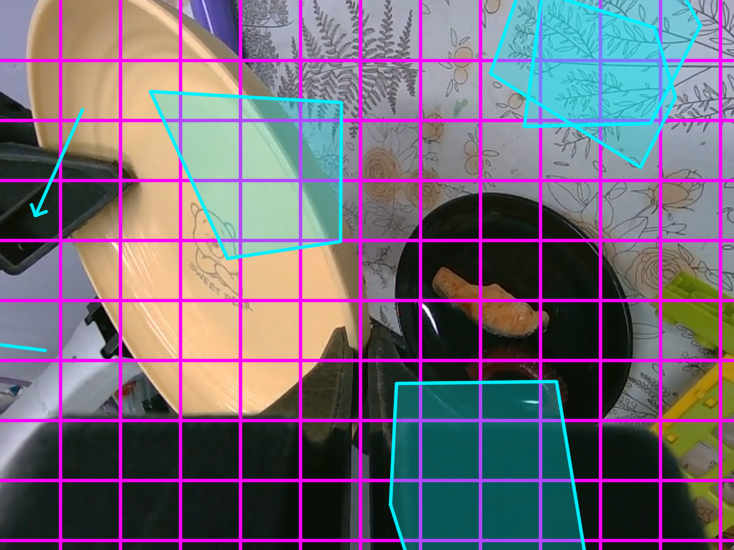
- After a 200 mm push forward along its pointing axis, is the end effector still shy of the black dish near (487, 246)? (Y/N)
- N.
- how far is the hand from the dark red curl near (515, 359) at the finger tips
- 140 mm.
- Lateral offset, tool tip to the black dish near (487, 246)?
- Right 72 mm.
